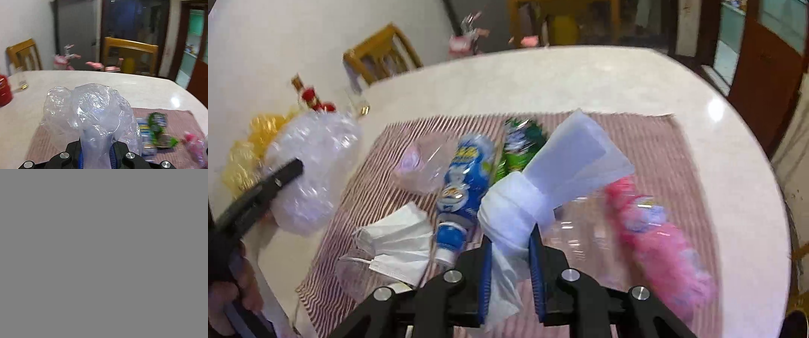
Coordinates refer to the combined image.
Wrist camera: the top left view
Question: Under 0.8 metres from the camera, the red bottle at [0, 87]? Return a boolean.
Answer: True

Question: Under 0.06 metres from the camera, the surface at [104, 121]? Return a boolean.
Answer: False

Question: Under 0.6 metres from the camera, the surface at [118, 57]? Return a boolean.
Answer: False

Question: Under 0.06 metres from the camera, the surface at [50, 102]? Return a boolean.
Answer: False

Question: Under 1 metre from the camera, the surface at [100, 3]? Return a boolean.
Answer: False

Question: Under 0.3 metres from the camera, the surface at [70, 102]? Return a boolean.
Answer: True

